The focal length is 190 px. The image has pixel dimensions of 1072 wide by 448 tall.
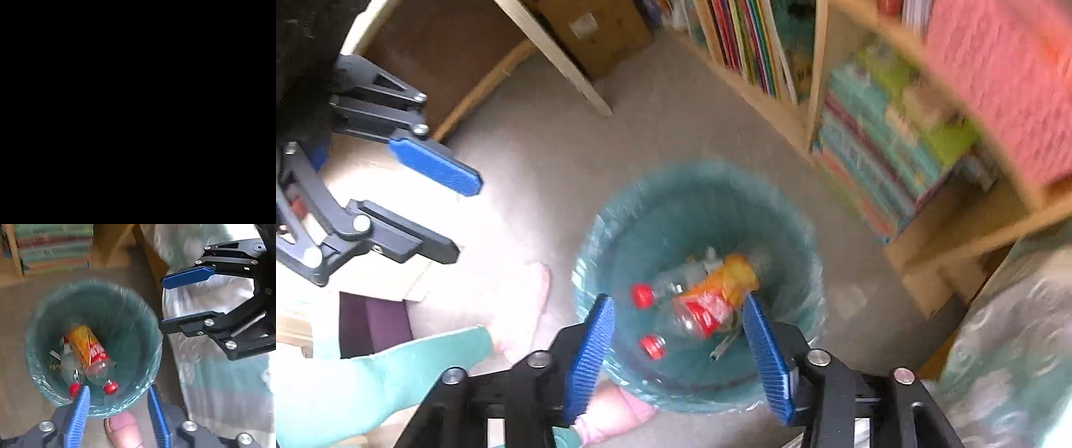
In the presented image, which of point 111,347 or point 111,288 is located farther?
point 111,347

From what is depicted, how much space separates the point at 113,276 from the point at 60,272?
0.189 metres

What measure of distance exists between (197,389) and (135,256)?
0.551 meters

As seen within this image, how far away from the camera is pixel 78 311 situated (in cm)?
37.9

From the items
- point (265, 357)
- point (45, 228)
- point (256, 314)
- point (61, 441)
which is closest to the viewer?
point (61, 441)

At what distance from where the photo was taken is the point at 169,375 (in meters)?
0.642

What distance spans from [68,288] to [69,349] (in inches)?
5.61

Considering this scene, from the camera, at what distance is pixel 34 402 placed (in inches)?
18.41

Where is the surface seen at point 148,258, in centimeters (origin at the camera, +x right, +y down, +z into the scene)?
(4.7, -29.5, 68.2)

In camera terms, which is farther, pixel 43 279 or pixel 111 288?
pixel 43 279

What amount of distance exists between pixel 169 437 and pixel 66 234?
1.684 feet

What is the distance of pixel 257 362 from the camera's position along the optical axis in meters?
0.303

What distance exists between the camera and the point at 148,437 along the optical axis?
0.584m

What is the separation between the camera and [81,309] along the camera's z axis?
0.376 metres

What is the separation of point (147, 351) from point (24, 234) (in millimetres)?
404

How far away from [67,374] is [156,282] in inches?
18.86

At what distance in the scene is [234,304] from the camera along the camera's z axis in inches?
12.67

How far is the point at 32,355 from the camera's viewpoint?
265 millimetres

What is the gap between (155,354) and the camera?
348mm

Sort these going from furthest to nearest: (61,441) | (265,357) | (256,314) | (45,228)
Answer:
(45,228) → (265,357) → (256,314) → (61,441)

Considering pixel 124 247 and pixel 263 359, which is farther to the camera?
pixel 124 247

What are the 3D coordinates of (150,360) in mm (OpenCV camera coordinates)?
(24, 45, 352)

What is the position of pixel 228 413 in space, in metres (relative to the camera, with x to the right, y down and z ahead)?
(0.221, 0.179, 0.387)
